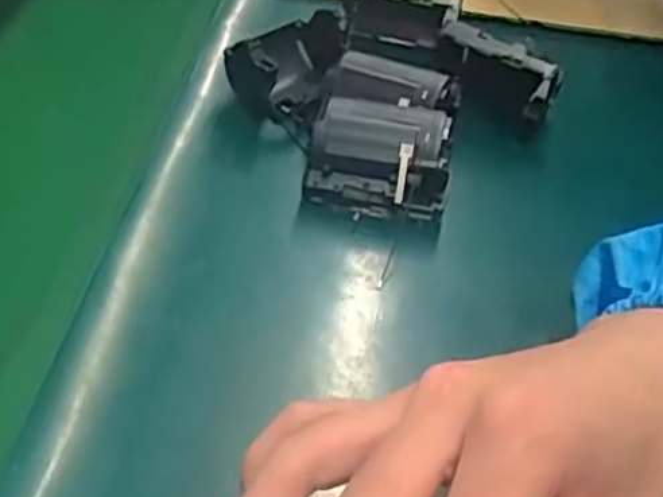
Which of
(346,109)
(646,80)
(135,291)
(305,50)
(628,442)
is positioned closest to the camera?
(628,442)

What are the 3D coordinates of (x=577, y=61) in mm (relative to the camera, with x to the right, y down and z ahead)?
(164, -123, 581)

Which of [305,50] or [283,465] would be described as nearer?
[283,465]

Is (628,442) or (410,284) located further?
(410,284)

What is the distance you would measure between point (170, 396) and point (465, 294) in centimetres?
14.5

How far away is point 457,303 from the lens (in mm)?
373

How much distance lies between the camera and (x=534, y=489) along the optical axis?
0.193 metres

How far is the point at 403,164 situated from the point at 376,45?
0.183 m

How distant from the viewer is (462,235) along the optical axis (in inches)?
16.17

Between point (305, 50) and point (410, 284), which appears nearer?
point (410, 284)

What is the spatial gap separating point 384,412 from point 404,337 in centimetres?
12.3

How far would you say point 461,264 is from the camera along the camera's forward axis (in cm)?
39.3

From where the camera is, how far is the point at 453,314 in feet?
1.202

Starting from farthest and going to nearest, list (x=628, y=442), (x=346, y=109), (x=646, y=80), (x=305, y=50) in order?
1. (x=646, y=80)
2. (x=305, y=50)
3. (x=346, y=109)
4. (x=628, y=442)

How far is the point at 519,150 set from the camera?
1.572 feet

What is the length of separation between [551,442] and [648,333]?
85mm

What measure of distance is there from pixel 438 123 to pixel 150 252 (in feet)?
0.492

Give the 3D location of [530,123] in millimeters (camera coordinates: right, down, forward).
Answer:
(109, -67, 474)

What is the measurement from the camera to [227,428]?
1.001 ft

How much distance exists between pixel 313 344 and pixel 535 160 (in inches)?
7.83

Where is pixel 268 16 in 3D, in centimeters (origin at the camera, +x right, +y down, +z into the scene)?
(-4.2, -14.7, 55.6)

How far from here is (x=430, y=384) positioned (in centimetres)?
22.0

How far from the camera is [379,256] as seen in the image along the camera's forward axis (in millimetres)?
386
